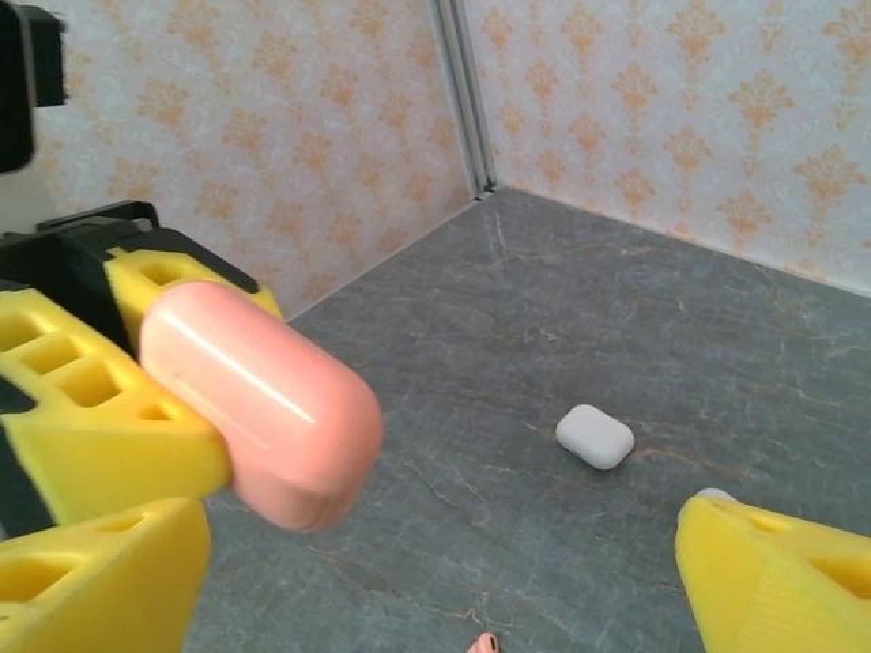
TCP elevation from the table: 30.3 centimetres
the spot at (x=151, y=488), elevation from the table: 30.8 centimetres
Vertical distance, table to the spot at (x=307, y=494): 30.2 centimetres
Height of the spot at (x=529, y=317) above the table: 0.0 centimetres
